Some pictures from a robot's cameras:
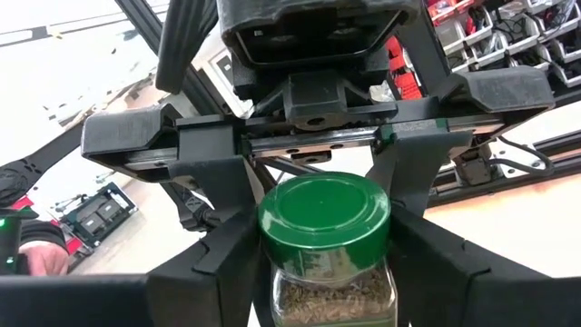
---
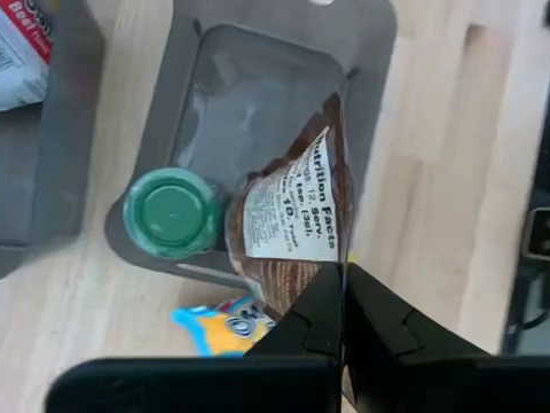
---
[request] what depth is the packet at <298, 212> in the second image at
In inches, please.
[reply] Approx. 4.7 in.
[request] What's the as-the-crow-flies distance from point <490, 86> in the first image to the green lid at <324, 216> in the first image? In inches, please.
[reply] Approx. 2.9 in.
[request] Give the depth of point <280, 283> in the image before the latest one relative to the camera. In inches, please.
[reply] Approx. 3.7 in.
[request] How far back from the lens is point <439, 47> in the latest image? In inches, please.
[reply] Approx. 12.4 in.
